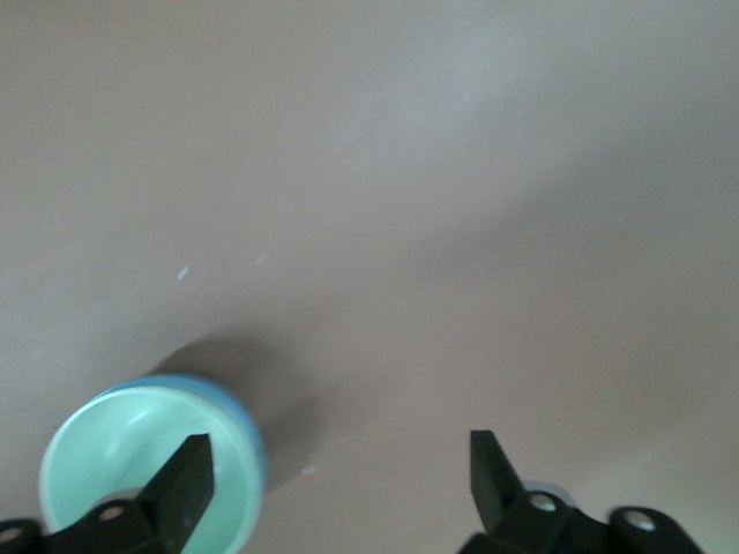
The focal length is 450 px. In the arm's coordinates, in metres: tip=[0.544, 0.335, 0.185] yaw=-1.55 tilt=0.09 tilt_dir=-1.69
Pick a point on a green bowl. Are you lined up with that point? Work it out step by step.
Green bowl: at (117, 456)
Spot straight below the gripper: (335, 328)
Offset right in the image: about -0.150 m
Offset up in the image: about -0.076 m
Image right, in the arm's axes = (cos(yaw), sin(yaw)) = (cos(-1.55), sin(-1.55)) = (0.021, -1.000)
Image up, in the arm's axes = (-sin(yaw), cos(yaw)) = (1.000, 0.021)
Move = offset right * image right + offset up * image up = -0.150 * (0.021, -1.000) + (-0.076) * (1.000, 0.021) = (-0.079, 0.148) m
New position = tip + move = (0.544, 0.335) + (-0.079, 0.148) = (0.465, 0.483) m
Distance to move = sqrt((-0.079)^2 + 0.148^2) = 0.168 m
Lined up (within 0.02 m)? 0.168 >= 0.02, so no
